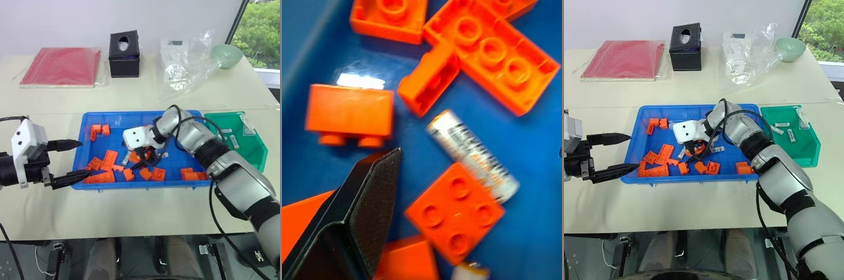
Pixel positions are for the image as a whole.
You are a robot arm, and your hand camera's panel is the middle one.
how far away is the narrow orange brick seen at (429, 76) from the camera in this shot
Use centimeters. 9.8cm
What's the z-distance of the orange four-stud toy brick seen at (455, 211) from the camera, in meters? 0.093m
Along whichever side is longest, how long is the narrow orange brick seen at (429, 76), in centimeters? 3.2cm
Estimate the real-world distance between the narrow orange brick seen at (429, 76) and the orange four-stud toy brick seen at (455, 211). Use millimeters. 57mm
